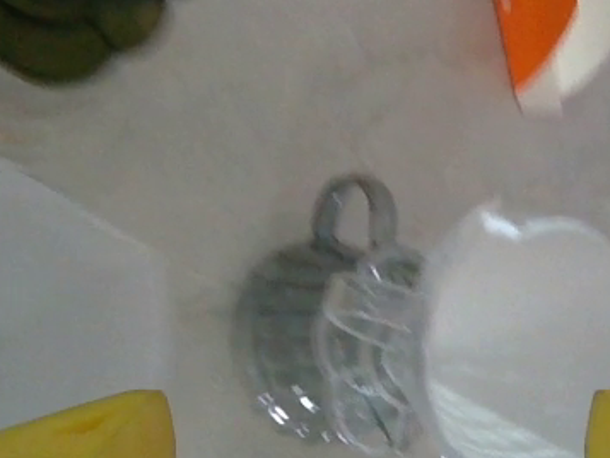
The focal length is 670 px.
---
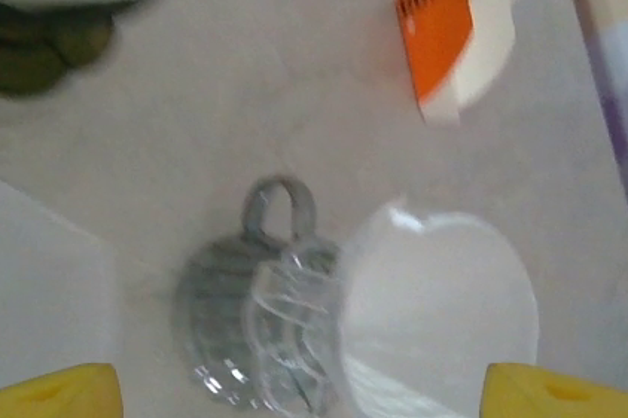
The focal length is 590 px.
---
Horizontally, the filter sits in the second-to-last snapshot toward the right.
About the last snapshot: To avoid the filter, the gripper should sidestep left.
